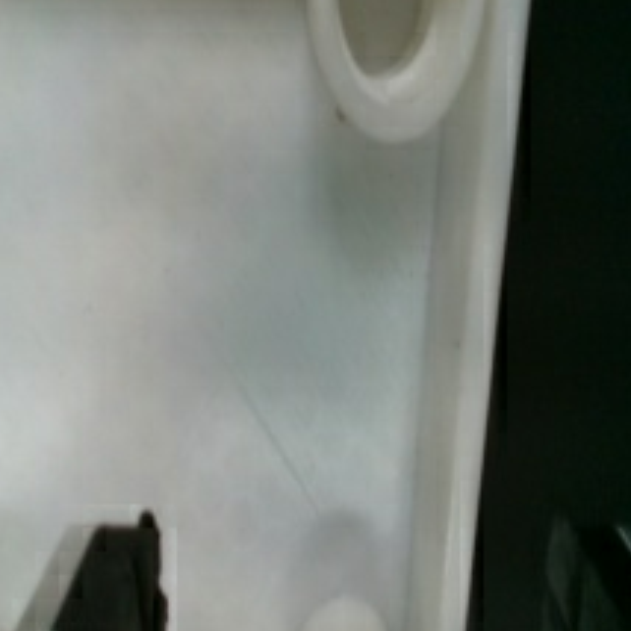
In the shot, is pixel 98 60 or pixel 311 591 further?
pixel 311 591

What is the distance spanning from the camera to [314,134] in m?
0.12

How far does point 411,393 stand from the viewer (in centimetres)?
13.7

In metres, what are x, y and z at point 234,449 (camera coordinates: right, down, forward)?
(-0.024, 0.022, 0.137)

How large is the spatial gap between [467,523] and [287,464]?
56 mm

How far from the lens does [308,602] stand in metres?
0.15

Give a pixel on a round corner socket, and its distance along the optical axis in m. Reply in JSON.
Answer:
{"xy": [396, 45], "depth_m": 0.117}

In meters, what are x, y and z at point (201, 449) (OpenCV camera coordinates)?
(-0.033, 0.022, 0.136)

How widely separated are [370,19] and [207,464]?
3.25 inches

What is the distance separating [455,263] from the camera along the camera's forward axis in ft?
0.42

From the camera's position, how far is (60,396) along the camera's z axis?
130 millimetres

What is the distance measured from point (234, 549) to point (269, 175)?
6.5 centimetres

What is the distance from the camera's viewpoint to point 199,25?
0.11 metres

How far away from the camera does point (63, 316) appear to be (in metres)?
0.13

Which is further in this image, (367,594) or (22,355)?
(367,594)

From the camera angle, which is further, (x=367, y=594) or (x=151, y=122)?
(x=367, y=594)

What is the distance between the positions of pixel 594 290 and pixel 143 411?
0.13 metres

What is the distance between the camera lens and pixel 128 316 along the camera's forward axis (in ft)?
0.42
